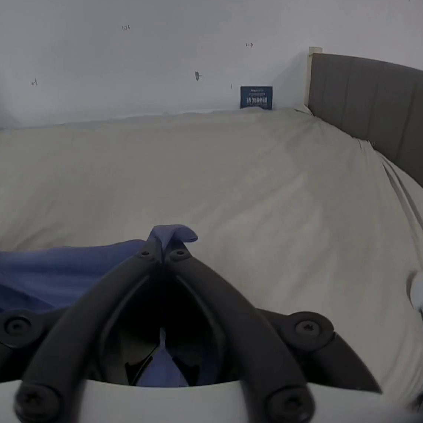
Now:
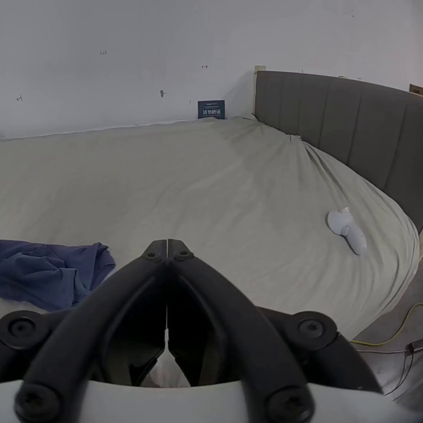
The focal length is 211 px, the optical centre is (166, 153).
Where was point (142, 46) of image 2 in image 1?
[173, 19]
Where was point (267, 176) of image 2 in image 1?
[340, 208]
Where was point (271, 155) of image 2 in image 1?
[341, 170]
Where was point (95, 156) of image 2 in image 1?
[107, 156]
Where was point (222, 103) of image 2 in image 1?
[269, 90]
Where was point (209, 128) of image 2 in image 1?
[256, 122]
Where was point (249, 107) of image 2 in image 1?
[301, 97]
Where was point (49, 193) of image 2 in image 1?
[38, 210]
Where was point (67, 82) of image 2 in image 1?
[85, 63]
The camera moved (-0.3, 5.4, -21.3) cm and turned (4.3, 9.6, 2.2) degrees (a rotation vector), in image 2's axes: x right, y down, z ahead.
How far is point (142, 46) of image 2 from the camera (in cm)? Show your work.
Match in image 1: (173, 19)
Lens distortion: too large to triangulate
Depth by eye ≈ 115.9 cm
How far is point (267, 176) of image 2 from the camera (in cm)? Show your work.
Match in image 1: (340, 208)
Lens distortion: too large to triangulate
Depth by eye ≈ 57.9 cm
